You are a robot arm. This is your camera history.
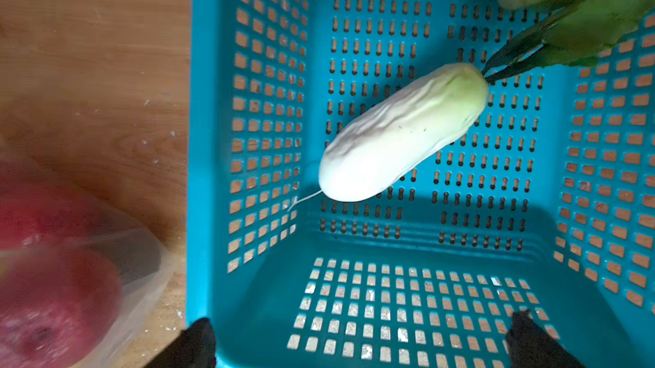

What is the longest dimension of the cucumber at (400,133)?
12.8 centimetres

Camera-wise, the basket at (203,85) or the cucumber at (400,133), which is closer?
the basket

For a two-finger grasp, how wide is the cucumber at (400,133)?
4.7 centimetres

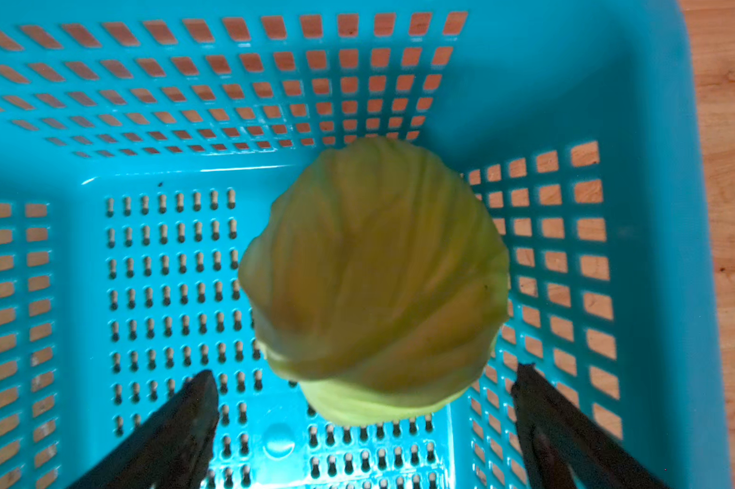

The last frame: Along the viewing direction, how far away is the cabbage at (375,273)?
9.4 centimetres

